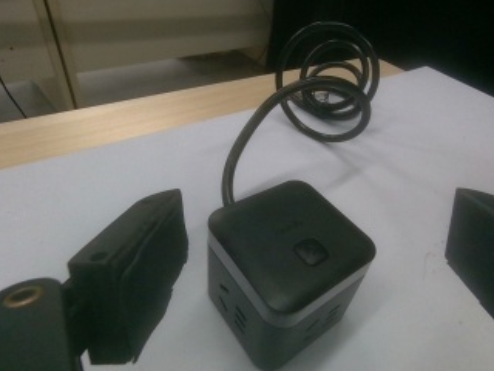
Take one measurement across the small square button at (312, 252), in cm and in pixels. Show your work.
Physical span ≈ 1.2 cm
Opposite edges: (301, 241), (322, 262)
Span in the image = √((322 − 301)² + (262 − 241)²) = 30 px
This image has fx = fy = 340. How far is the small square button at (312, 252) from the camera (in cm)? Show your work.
Distance from the camera = focal length × physical span ÷ span in the image = 340 × 1.2 ÷ 30 = 13.6 cm
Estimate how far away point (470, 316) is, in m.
0.197
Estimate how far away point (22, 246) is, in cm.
18.6
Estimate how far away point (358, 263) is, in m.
0.142
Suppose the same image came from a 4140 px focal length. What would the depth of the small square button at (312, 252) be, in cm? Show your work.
Distance from the camera = focal length × physical span ÷ span in the image = 4140 × 1.2 ÷ 30 = 165.6 cm
